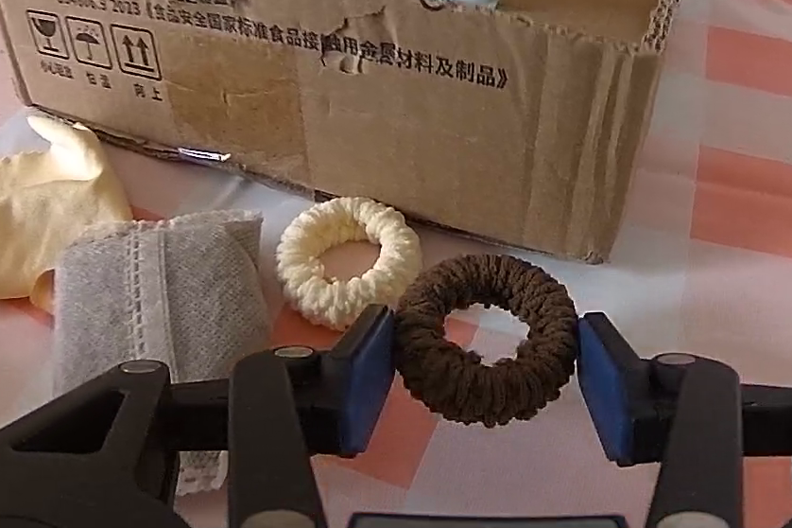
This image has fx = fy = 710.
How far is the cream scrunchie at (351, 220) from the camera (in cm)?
20.8
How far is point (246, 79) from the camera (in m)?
0.203
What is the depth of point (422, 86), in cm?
18.5
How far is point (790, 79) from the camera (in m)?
0.316
